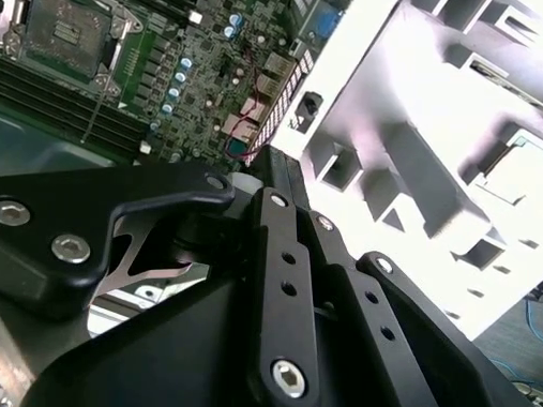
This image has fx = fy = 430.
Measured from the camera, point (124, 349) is 6.2 cm away.
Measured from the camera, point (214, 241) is 10.9 cm away.
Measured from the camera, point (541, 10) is 32.8 cm away.
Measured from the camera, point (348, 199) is 42.1 cm away.
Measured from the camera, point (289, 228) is 10.8 cm away.
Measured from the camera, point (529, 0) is 32.4 cm away.
